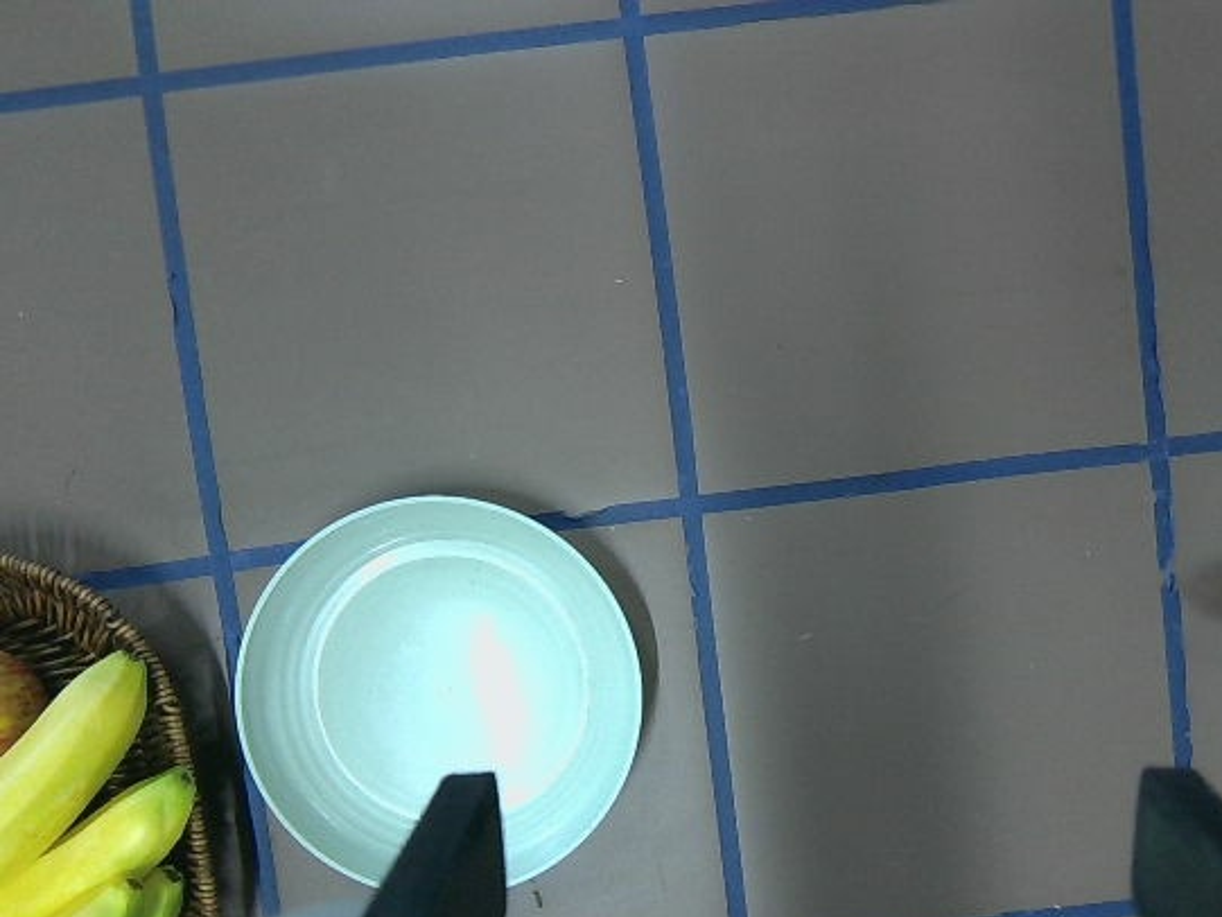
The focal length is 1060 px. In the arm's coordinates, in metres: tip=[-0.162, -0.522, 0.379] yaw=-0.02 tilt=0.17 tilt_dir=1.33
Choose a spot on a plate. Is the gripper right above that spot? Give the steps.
Plate: pixel (434, 638)
Spot straight below the gripper: (754, 581)
Offset right in the picture ≈ -0.160 m
Offset up in the picture ≈ -0.026 m
Picture right, in the arm's axes = (cos(yaw), sin(yaw)) = (cos(-0.02), sin(-0.02)) = (1.000, -0.020)
Picture up, in the arm's axes = (-sin(yaw), cos(yaw)) = (0.020, 1.000)
Move = offset right × picture right + offset up × picture up = -0.160 × (1.000, -0.020) + (-0.026) × (0.020, 1.000) = (-0.161, -0.023) m
Goal = tip + move = (-0.162, -0.522) + (-0.161, -0.023) = (-0.323, -0.545) m
Length of the move = √((-0.161)² + (-0.023)²) = 0.163 m
Lined up (within 0.02 m)? 0.163 ≥ 0.02, so no
